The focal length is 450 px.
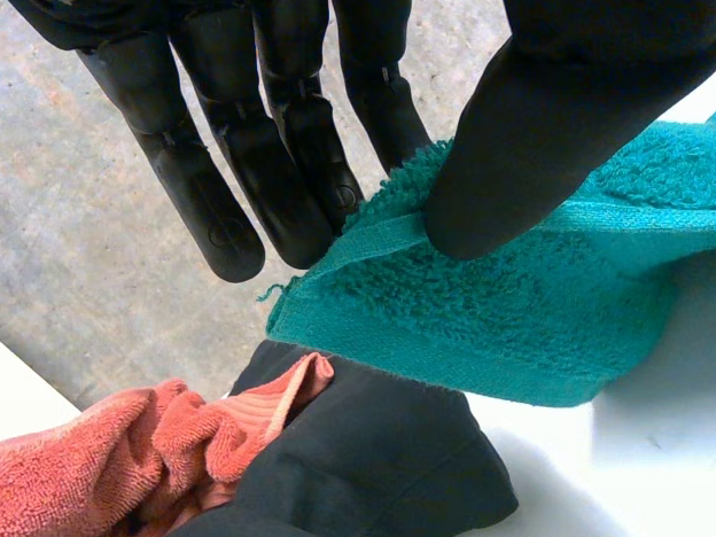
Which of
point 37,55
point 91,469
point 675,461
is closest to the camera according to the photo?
point 675,461

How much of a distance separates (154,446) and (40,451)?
0.06 metres

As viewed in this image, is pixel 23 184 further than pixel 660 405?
Yes

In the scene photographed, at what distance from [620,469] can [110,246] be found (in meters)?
0.62

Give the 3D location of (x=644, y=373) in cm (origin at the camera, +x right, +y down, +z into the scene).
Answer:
(14.7, 5.4, 22.9)

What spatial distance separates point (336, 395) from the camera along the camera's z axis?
0.25 metres

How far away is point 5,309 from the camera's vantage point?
22.88 inches

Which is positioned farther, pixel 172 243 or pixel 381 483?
pixel 172 243

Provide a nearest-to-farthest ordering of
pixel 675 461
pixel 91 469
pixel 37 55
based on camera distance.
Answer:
pixel 675 461
pixel 91 469
pixel 37 55

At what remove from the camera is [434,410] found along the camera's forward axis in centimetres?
22.2

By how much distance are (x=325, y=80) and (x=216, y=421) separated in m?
0.52

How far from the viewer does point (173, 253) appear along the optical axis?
626mm

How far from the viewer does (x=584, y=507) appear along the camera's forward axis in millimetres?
195

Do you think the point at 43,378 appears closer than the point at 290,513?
No

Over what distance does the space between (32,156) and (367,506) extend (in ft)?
1.98

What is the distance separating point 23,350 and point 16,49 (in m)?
0.38

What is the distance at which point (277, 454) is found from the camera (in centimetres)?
22.3

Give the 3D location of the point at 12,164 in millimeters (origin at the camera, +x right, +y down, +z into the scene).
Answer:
(-437, -131, 563)

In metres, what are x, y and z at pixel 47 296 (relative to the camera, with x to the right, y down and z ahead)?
(-0.413, 0.037, 0.592)

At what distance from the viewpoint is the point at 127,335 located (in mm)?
624

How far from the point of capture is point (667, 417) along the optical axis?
204 millimetres

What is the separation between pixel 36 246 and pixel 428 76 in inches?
23.63

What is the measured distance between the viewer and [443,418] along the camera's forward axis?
219mm
